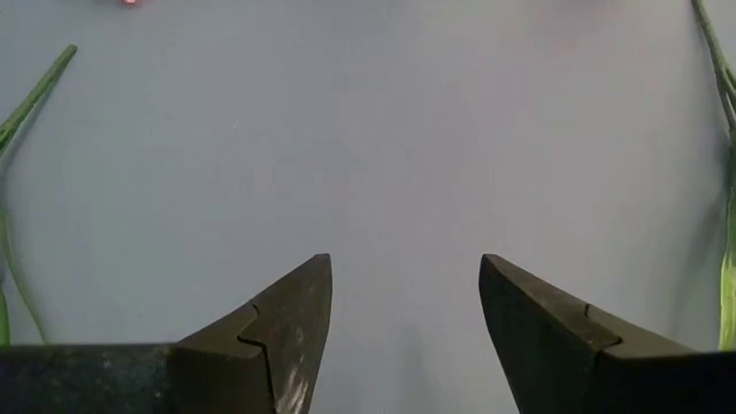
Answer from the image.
Compute the depth of the grey mat at x=391, y=137 in camera coordinates.
8.8 inches
Distance of point x=151, y=137 from the lens?
9.0 inches
depth of point x=508, y=109
9.1 inches
Please verify whether the lens is less than 19 inches from point x=606, y=101.
yep
Distance of the grey mat at x=391, y=137 relative to point x=41, y=281?
7.9 inches
Estimate depth: point x=587, y=222.
7.6 inches
How far into the scene is point x=41, y=281, counting from the camera?
7.4 inches
Compute the depth of point x=522, y=247 in camera coordinates.
7.4 inches
